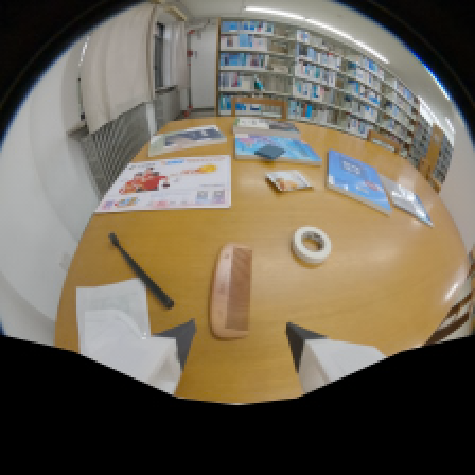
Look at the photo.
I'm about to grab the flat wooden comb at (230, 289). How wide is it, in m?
~0.047 m
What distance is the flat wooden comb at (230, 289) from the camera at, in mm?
~236 mm
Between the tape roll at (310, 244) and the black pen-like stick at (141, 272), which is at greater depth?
The tape roll
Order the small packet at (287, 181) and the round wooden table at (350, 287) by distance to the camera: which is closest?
The round wooden table
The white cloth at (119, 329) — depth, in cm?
~18.5 cm
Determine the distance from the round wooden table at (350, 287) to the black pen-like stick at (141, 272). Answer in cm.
~31.6 cm
